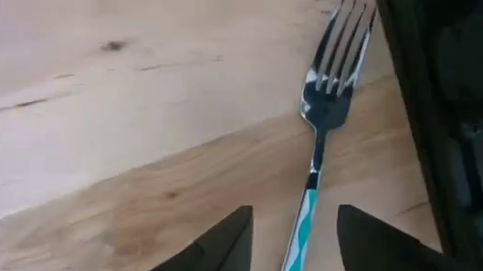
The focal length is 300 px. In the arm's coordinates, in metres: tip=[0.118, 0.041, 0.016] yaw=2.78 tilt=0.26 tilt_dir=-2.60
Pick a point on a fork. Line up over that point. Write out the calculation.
Fork: pixel (315, 155)
Where the gripper would land: (277, 194)
Offset right in the picture ≈ 0.017 m
Offset up in the picture ≈ 0.019 m
Picture right, in the arm's axes = (cos(yaw), sin(yaw)) = (cos(2.78), sin(2.78)) = (-0.935, 0.354)
Picture up, in the arm's axes = (-sin(yaw), cos(yaw)) = (-0.354, -0.935)
Move = offset right · picture right + offset up · picture up = 0.017 · (-0.935, 0.354) + 0.019 · (-0.354, -0.935) = (-0.023, -0.012) m
Goal = tip + move = (0.118, 0.041) + (-0.023, -0.012) = (0.095, 0.029) m
Length of the move = √((-0.023)² + (-0.012)²) = 0.026 m
Lined up before the move (within 0.02 m)? 0.026 ≥ 0.02, so no
